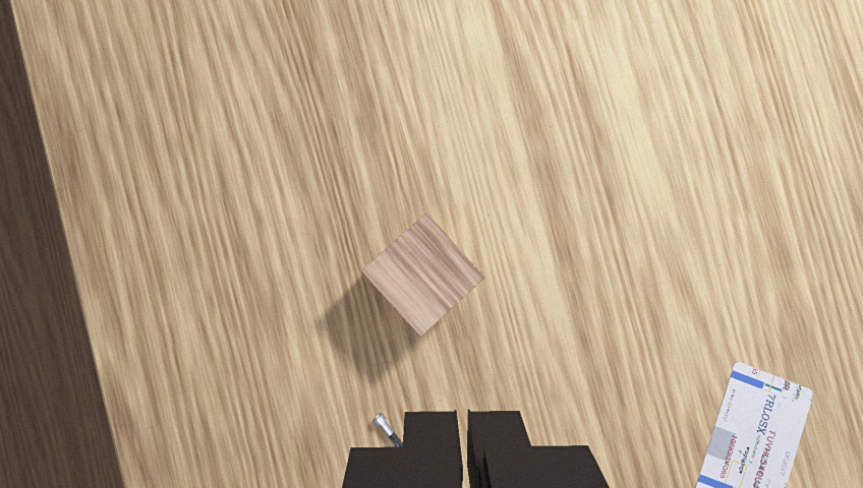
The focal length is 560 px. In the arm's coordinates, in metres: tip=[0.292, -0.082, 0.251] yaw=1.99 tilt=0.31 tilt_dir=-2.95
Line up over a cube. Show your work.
Cube: at (422, 275)
Spot straight below the gripper: (419, 355)
Gap right in the image ≈ 0.000 m
Gap up in the image ≈ 0.046 m
Image right, in the arm's axes = (cos(yaw), sin(yaw)) = (cos(1.99), sin(1.99)) = (-0.407, 0.913)
Image up, in the arm's axes = (-sin(yaw), cos(yaw)) = (-0.913, -0.407)
Move = gap right × image right + gap up × image up = 0.000 × (-0.407, 0.913) + 0.046 × (-0.913, -0.407) = (-0.042, -0.019) m
Goal = tip + move = (0.292, -0.082) + (-0.042, -0.019) = (0.250, -0.101) m
Distance to move = √((-0.042)² + (-0.019)²) = 0.046 m
Lined up to begin with (within 0.02 m)? 0.046 ≥ 0.02, so no
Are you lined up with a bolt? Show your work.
Bolt: at (387, 429)
Spot straight below the gripper: (419, 355)
Gap right in the image ≈ -0.018 m
Gap up in the image ≈ -0.041 m
Image right, in the arm's axes = (cos(yaw), sin(yaw)) = (cos(1.99), sin(1.99)) = (-0.407, 0.913)
Image up, in the arm's axes = (-sin(yaw), cos(yaw)) = (-0.913, -0.407)
Move = gap right × image right + gap up × image up = -0.018 × (-0.407, 0.913) + (-0.041) × (-0.913, -0.407) = (0.045, 0.000) m
Goal = tip + move = (0.292, -0.082) + (0.045, 0.000) = (0.337, -0.082) m
Distance to move = √(0.045² + 0.000²) = 0.045 m
Lined up (within 0.02 m)? 0.045 ≥ 0.02, so no
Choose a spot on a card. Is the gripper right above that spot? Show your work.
Card: at (755, 431)
Spot straight below the gripper: (419, 355)
Gap right in the image ≈ 0.206 m
Gap up in the image ≈ -0.049 m
Image right, in the arm's axes = (cos(yaw), sin(yaw)) = (cos(1.99), sin(1.99)) = (-0.407, 0.913)
Image up, in the arm's axes = (-sin(yaw), cos(yaw)) = (-0.913, -0.407)
Move = gap right × image right + gap up × image up = 0.206 × (-0.407, 0.913) + (-0.049) × (-0.913, -0.407) = (-0.039, 0.208) m
Goal = tip + move = (0.292, -0.082) + (-0.039, 0.208) = (0.253, 0.126) m
Distance to move = √((-0.039)² + 0.208²) = 0.212 m
Lined up (within 0.02 m)? 0.212 ≥ 0.02, so no
